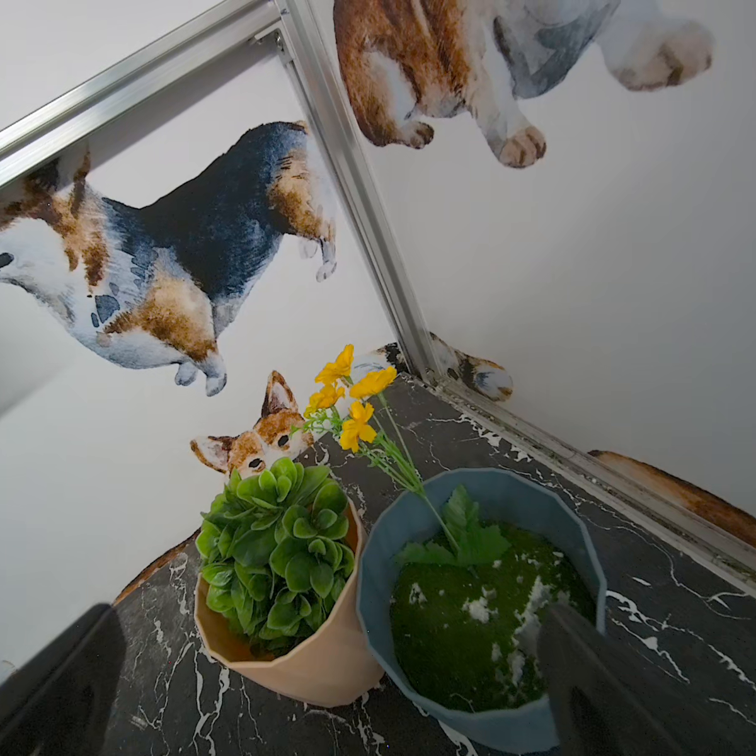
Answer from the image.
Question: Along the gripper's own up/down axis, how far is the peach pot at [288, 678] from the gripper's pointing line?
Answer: Down by 189mm

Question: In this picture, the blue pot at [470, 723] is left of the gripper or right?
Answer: Right

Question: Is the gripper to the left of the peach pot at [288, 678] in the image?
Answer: No

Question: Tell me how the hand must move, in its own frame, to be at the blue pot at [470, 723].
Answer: Right by 64mm; down by 131mm; forward by 48mm

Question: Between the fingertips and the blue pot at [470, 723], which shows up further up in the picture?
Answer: The fingertips

